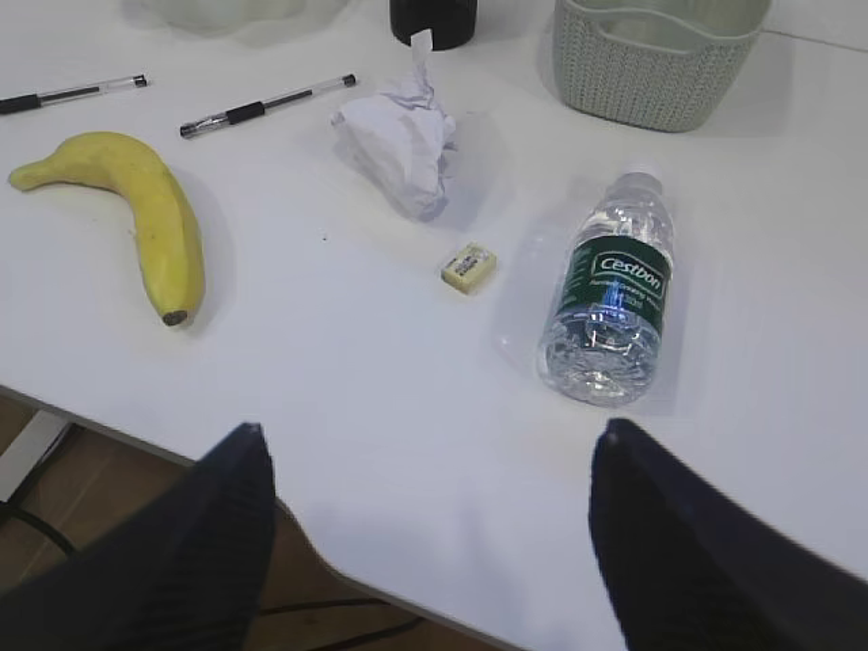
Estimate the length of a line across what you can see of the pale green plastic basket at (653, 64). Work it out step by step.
True span ≈ 13.6 cm
Edge pixels: (555, 65), (741, 65)
Span in the image = 741 - 555 = 186 px
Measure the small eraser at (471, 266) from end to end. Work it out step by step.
True span ≈ 3.4 cm
Edge pixels: (453, 286), (486, 250)
Span in the image = sqrt((486 - 453)^2 + (286 - 250)^2) = 49 px
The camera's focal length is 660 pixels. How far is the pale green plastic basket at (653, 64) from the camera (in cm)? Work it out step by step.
Distance from the camera = focal length * true span / span in the image = 660 * 13.6 / 186 = 48.3 cm
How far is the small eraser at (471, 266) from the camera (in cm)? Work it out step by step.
Distance from the camera = focal length * true span / span in the image = 660 * 3.4 / 49 = 45.8 cm
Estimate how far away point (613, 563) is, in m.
0.108
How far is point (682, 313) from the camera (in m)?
0.424
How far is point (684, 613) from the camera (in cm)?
8.2
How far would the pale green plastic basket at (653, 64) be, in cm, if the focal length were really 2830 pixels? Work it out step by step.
Distance from the camera = focal length * true span / span in the image = 2830 * 13.6 / 186 = 206.9 cm
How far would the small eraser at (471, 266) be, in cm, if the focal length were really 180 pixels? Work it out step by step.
Distance from the camera = focal length * true span / span in the image = 180 * 3.4 / 49 = 12.5 cm
